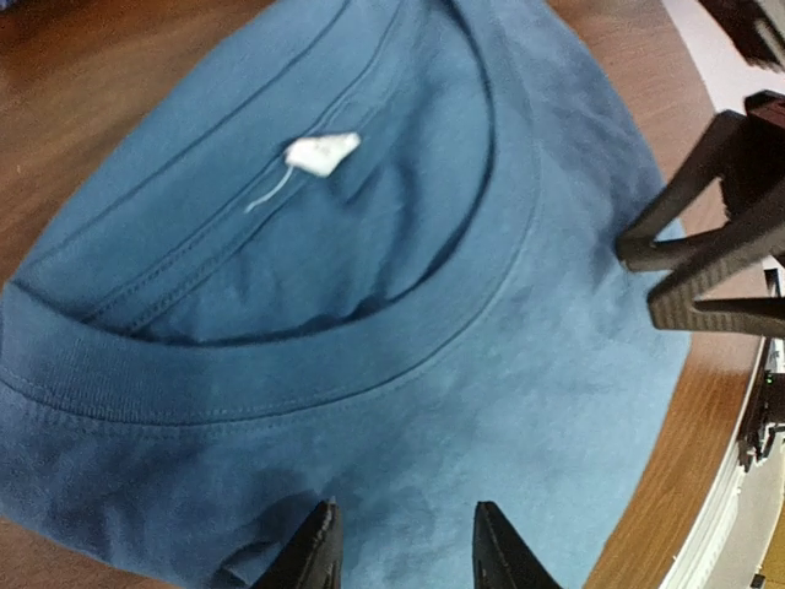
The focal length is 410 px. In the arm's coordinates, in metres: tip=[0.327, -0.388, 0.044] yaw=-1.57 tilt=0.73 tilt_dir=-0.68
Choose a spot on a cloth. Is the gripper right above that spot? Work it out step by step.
Cloth: pixel (405, 546)
Where the gripper would land: (377, 500)
Gap right in the picture: about 0.008 m
Gap up in the picture: about -0.016 m
Picture right, in the arm's axes = (cos(yaw), sin(yaw)) = (cos(-1.57), sin(-1.57)) = (0.001, -1.000)
Picture up, in the arm's axes = (-sin(yaw), cos(yaw)) = (1.000, 0.001)
Move = gap right * picture right + gap up * picture up = 0.008 * (0.001, -1.000) + (-0.016) * (1.000, 0.001) = (-0.016, -0.008) m
Goal = tip + move = (0.327, -0.388) + (-0.016, -0.008) = (0.311, -0.396) m
Distance to move = sqrt((-0.016)^2 + (-0.008)^2) = 0.018 m
Lined up (within 0.02 m)? 0.018 < 0.02, so yes
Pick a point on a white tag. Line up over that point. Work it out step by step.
White tag: pixel (323, 152)
Where the gripper would land: (377, 500)
Gap right in the picture: about -0.019 m
Gap up in the picture: about 0.096 m
Picture right, in the arm's axes = (cos(yaw), sin(yaw)) = (cos(-1.57), sin(-1.57)) = (0.001, -1.000)
Picture up, in the arm's axes = (-sin(yaw), cos(yaw)) = (1.000, 0.001)
Move = gap right * picture right + gap up * picture up = -0.019 * (0.001, -1.000) + 0.096 * (1.000, 0.001) = (0.096, 0.019) m
Goal = tip + move = (0.327, -0.388) + (0.096, 0.019) = (0.423, -0.369) m
Distance to move = sqrt(0.096^2 + 0.019^2) = 0.098 m
Lined up before the move (within 0.02 m)? 0.098 >= 0.02, so no
